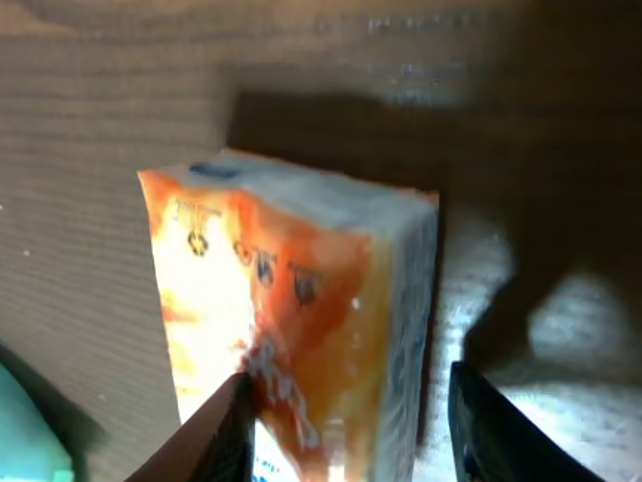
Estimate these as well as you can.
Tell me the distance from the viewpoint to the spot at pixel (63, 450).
20.0 cm
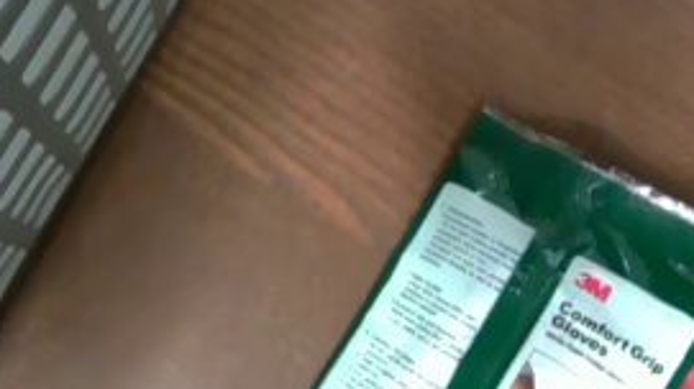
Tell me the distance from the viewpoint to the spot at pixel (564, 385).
35.3 cm
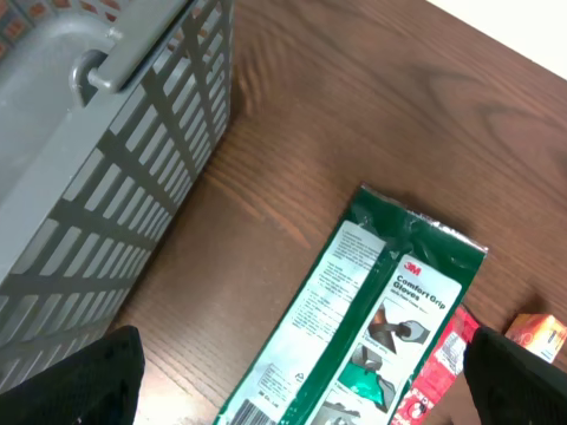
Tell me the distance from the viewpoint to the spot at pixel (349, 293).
36.7 cm
